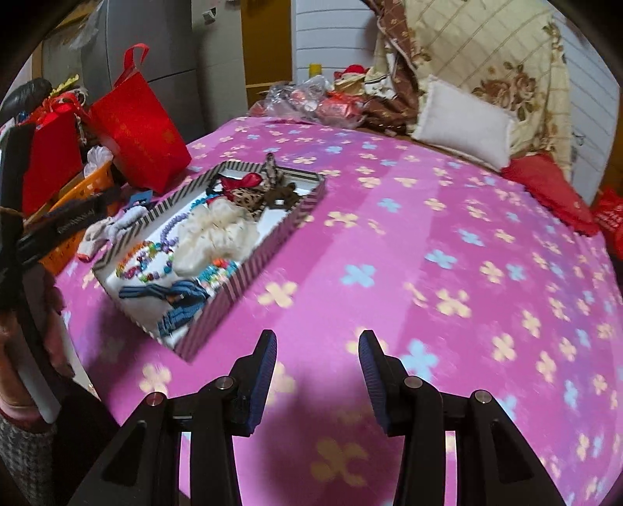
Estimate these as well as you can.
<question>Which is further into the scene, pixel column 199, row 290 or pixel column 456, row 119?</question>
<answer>pixel column 456, row 119</answer>
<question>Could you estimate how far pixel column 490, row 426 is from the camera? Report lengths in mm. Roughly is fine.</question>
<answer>48</answer>
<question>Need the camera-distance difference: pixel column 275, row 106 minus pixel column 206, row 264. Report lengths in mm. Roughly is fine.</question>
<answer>471</answer>
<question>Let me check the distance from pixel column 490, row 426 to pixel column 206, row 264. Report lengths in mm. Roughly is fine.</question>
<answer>290</answer>
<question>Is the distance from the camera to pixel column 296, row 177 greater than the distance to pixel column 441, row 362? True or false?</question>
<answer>true</answer>
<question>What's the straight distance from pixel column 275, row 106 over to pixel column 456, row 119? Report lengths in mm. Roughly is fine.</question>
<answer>699</answer>
